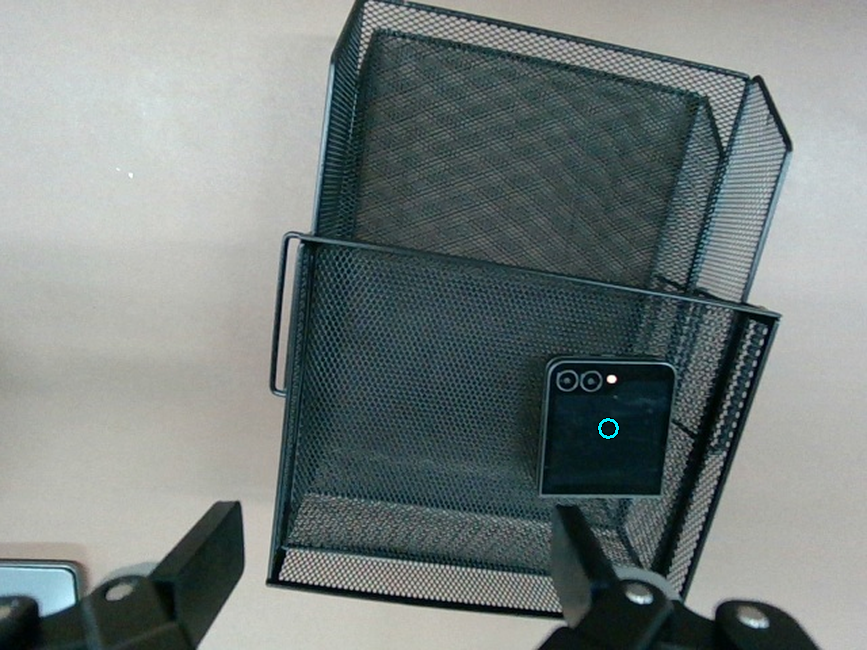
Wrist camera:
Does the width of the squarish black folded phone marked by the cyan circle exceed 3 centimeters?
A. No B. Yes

B

